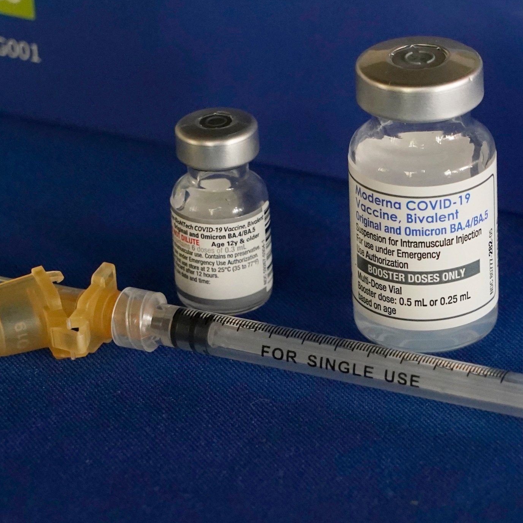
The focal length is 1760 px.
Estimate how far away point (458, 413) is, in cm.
27.6
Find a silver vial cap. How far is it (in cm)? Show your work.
Position in the image: (419, 79)
Opposite edges: (356, 81), (482, 77)
Span in pixels = √((482 − 356)² + (81 − 77)²) = 126 px
Real span ≈ 1.9 cm
Distance = focal length × real span ÷ span in pixels = 1760 × 1.9 ÷ 126 = 26.5 cm
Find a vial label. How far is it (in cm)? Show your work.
Position in the image: (424, 251)
Opposite edges: (350, 164), (481, 316)
Span in pixels = √((481 − 350)² + (316 − 164)²) = 201 px
Real span ≈ 3.2 cm
Distance = focal length × real span ÷ span in pixels = 1760 × 3.2 ÷ 201 = 28.0 cm
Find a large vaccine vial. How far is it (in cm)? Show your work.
Position in the image: (421, 198)
Opposite edges: (418, 37), (427, 350)
Span in pixels = √((427 − 418)² + (350 − 37)²) = 313 px
Real span ≈ 5.0 cm
Distance = focal length × real span ÷ span in pixels = 1760 × 5.0 ÷ 313 = 28.1 cm
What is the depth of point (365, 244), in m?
0.281
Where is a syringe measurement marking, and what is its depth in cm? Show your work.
Position in the image: (356, 345)
Opposite edges: (186, 310), (505, 374)
Span in pixels = √((505 − 186)² + (374 − 310)²) = 325 px
Real span ≈ 5.2 cm
Distance = focal length × real span ÷ span in pixels = 1760 × 5.2 ÷ 325 = 28.2 cm
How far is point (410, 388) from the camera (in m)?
0.278
